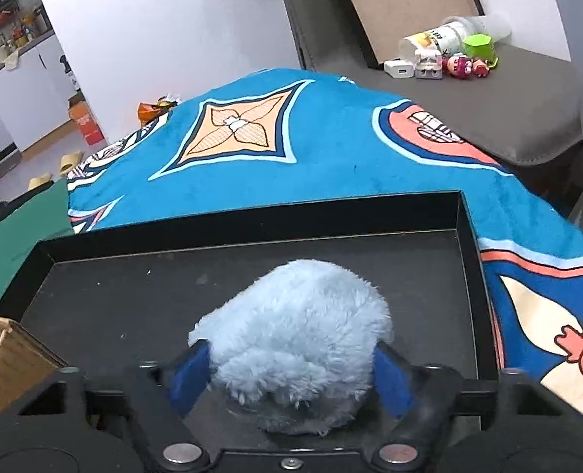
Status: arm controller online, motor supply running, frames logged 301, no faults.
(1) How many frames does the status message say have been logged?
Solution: The status message says 301 frames have been logged.
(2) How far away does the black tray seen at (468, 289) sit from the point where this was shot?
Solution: 7.3 inches
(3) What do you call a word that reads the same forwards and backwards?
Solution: A word that reads the same in both directions is called a palindrome.
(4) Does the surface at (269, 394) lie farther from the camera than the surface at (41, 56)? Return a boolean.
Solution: false
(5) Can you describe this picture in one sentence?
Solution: A fluffy pale blue object sits in a black tray in front of a gripper, with a colourful patterned cloth and some small items on a dark surface behind it.
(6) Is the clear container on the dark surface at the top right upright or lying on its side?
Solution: Lying on its side
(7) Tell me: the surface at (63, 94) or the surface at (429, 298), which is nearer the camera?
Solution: the surface at (429, 298)
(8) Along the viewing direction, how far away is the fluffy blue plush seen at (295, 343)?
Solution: 4.5 inches
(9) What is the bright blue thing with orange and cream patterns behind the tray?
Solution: A patterned cloth
